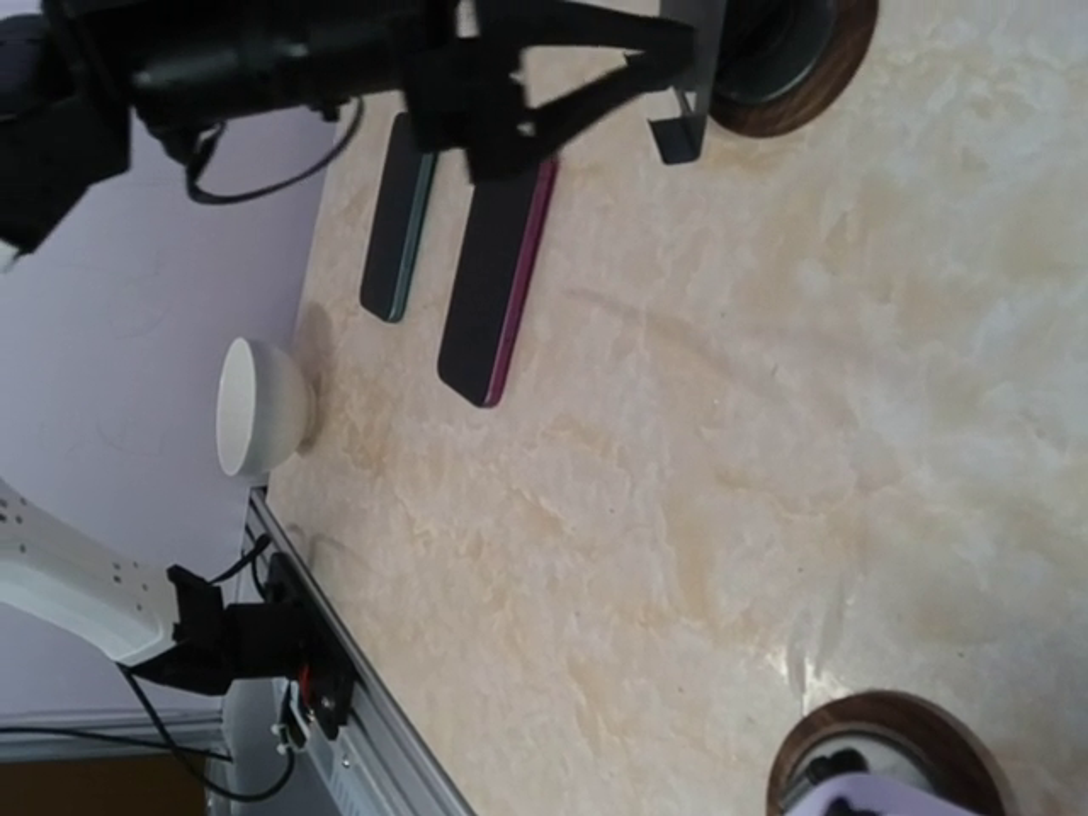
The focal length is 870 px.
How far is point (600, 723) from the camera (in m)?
0.39
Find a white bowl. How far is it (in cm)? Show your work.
Pixel: (266, 398)
Opposite edges: (258, 477), (272, 345)
Size in pixels = √((272 - 258)² + (477 - 345)²) = 133 px
True size ≈ 11.0 cm
Distance from the camera = focal length × true size / size in pixels = 870 × 11.0 / 133 = 72.0 cm
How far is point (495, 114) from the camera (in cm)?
27.3
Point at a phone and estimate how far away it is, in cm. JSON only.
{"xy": [507, 213], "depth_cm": 47.4}
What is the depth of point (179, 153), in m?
0.32
